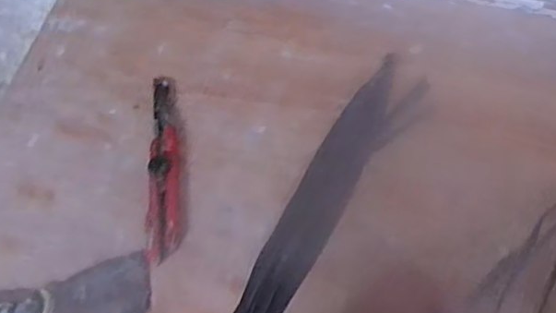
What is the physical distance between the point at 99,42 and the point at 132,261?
0.818ft

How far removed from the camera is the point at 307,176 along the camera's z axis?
60.9 cm

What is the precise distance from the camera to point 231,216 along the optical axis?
61.4 cm

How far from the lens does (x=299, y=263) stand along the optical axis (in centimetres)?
58.3

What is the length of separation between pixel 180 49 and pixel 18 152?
0.615ft

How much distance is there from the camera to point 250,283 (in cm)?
58.4

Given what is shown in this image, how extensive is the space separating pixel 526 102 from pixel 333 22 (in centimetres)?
23.1

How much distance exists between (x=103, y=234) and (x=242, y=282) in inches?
5.75

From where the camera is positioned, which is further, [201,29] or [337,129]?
[201,29]

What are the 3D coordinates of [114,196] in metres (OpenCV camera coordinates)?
(-0.151, 0.035, 0.648)

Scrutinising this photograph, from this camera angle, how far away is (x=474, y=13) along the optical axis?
0.63 metres

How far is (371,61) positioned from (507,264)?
0.832 feet

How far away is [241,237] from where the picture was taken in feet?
1.99

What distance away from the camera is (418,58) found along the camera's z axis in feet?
2.06

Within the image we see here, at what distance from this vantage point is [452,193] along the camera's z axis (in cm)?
57.3

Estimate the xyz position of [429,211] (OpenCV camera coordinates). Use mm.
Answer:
(147, 54, 572)

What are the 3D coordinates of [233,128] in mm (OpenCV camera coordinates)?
(-41, -30, 649)

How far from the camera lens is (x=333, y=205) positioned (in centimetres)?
59.4

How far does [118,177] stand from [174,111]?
0.09 meters
